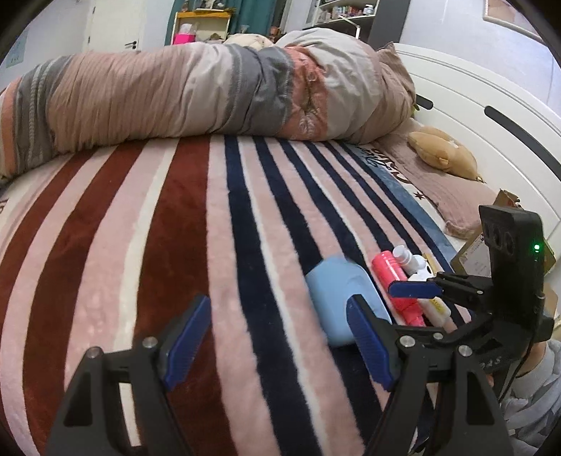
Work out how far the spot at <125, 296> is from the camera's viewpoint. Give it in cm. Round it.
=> 17 cm
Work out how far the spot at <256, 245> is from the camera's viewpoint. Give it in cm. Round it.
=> 26 cm
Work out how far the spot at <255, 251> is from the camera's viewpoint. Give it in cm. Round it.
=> 25 cm
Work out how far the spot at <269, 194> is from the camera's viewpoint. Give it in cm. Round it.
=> 34 cm
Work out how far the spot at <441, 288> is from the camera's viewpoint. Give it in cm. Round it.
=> 18 cm
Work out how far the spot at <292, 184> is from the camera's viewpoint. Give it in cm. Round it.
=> 39 cm
